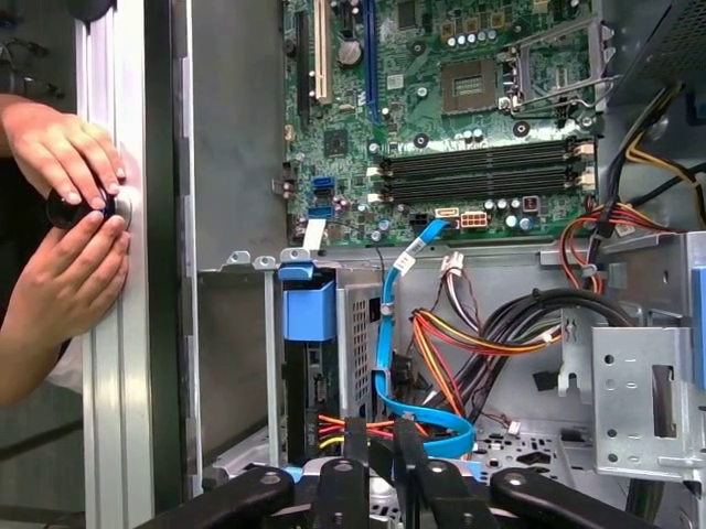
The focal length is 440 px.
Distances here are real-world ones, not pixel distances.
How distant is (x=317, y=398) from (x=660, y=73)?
288 millimetres

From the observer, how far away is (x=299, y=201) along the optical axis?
1.279ft

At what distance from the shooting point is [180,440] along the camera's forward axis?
23.7 centimetres

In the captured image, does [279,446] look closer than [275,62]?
Yes

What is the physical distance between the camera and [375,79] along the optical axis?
1.190 ft

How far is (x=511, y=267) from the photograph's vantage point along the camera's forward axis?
344 mm

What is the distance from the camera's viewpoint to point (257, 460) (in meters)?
0.26

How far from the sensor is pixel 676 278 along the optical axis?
0.18 meters

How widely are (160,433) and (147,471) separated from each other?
0.29 m

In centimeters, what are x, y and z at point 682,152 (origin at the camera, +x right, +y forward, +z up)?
(23.3, 30.5, 8.3)

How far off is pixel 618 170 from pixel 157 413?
0.34m

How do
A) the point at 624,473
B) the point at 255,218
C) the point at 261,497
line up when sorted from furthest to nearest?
the point at 255,218 → the point at 624,473 → the point at 261,497

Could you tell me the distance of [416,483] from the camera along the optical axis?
108mm

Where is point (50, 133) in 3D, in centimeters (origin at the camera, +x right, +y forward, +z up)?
(-29.5, 41.9, 13.3)

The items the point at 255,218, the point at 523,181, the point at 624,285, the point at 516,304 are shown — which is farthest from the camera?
the point at 255,218

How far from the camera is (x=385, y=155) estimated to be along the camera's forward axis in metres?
0.36

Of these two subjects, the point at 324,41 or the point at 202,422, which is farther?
the point at 324,41

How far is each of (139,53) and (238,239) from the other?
0.983 ft

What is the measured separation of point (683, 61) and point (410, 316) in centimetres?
23.6

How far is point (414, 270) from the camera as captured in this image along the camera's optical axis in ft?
1.21

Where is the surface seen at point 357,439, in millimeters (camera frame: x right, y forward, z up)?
(2, 142, -55)

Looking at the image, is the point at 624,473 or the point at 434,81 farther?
the point at 434,81

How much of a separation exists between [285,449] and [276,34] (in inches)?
13.81
